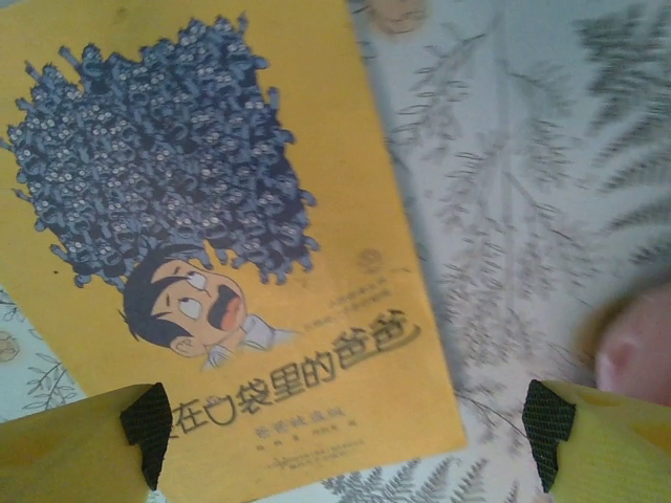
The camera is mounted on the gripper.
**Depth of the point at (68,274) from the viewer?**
Roughly 14.9 centimeters

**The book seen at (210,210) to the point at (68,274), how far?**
Roughly 5.9 centimeters

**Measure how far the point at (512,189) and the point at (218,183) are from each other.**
Roughly 11.0 centimeters

